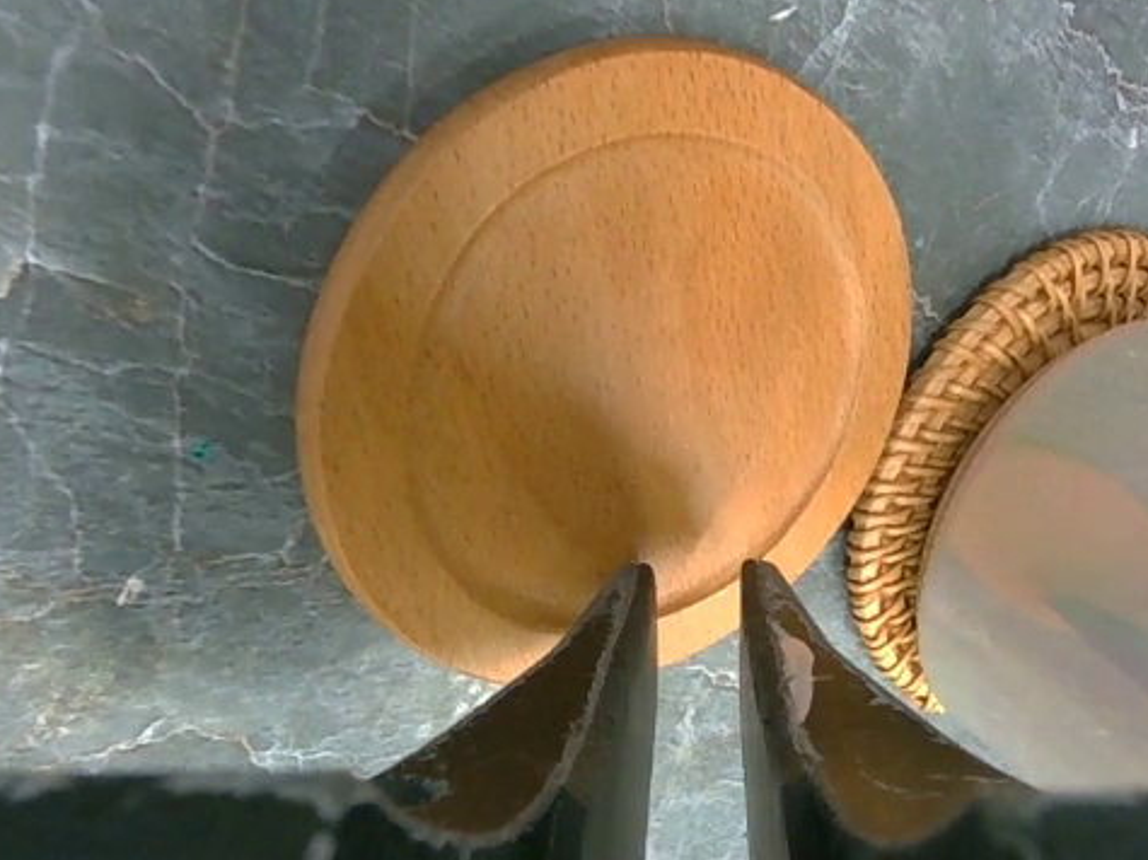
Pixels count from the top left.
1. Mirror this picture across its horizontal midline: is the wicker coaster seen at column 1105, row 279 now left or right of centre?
Right
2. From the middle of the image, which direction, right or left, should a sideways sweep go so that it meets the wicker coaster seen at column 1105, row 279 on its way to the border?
Right
